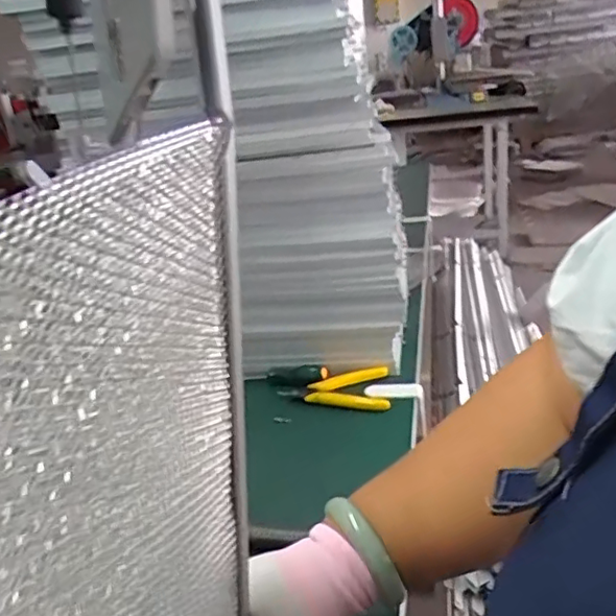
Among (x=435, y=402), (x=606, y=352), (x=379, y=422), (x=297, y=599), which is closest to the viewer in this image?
(x=606, y=352)

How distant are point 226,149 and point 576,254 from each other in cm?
19.8

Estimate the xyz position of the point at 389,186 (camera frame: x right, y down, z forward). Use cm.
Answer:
(8.6, -12.7, 66.5)

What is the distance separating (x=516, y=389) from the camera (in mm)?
401

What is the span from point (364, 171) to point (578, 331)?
0.420 meters

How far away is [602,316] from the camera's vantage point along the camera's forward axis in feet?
0.936

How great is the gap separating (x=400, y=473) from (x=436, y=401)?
0.554m

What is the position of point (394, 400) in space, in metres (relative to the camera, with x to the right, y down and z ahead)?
(0.091, 0.098, 0.673)

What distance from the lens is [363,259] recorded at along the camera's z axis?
698 millimetres

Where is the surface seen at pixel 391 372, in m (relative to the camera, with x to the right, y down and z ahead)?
(0.095, 0.073, 0.726)

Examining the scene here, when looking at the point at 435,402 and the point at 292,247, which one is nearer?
the point at 292,247

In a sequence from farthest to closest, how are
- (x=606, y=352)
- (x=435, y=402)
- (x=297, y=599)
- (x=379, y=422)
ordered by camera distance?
(x=435, y=402)
(x=379, y=422)
(x=297, y=599)
(x=606, y=352)

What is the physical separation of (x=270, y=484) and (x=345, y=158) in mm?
354

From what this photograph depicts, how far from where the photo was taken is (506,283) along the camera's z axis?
52.70 inches

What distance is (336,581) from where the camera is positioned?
0.368m

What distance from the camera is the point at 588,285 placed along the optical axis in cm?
29.7

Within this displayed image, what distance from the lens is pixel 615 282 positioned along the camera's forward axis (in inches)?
10.96

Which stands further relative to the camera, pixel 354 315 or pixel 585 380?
pixel 354 315

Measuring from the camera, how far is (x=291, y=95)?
0.683 meters

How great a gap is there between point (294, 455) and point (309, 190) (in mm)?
284

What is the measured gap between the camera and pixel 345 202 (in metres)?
0.687

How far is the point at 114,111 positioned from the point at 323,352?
350 mm

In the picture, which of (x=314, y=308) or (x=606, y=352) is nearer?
(x=606, y=352)
